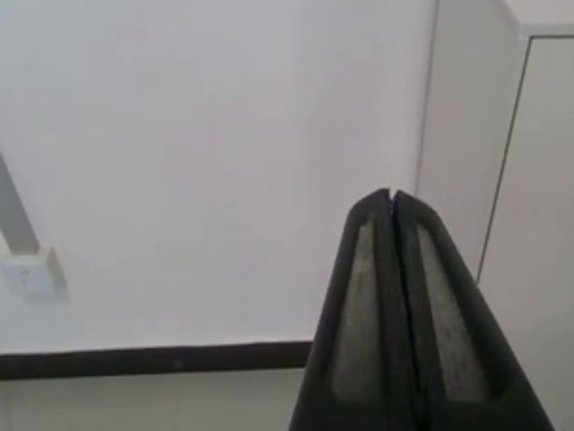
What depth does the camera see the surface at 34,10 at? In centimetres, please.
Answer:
about 68.3 cm
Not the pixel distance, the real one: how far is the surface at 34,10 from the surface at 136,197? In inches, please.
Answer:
about 10.0 in
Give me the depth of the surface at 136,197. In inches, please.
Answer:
about 32.8 in
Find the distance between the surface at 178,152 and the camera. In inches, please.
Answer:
about 31.2 in
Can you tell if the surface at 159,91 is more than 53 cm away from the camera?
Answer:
yep
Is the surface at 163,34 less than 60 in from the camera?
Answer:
yep
